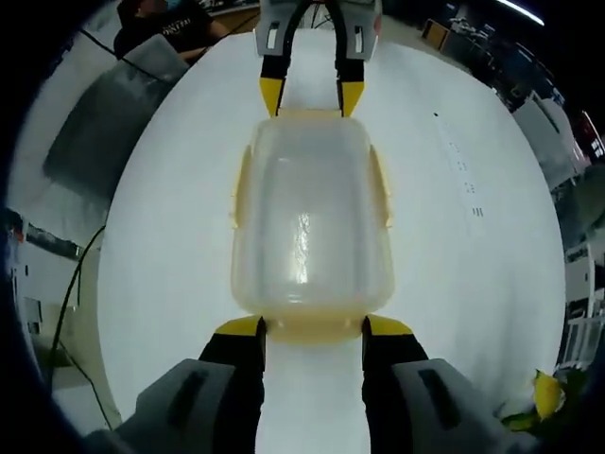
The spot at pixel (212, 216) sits 8 inches from the camera.
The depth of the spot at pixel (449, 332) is 7 inches.
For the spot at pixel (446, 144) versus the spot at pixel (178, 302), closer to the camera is the spot at pixel (178, 302).
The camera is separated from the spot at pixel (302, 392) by 6 inches.
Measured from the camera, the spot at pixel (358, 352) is 7 inches away.
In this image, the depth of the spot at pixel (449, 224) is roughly 9 inches.
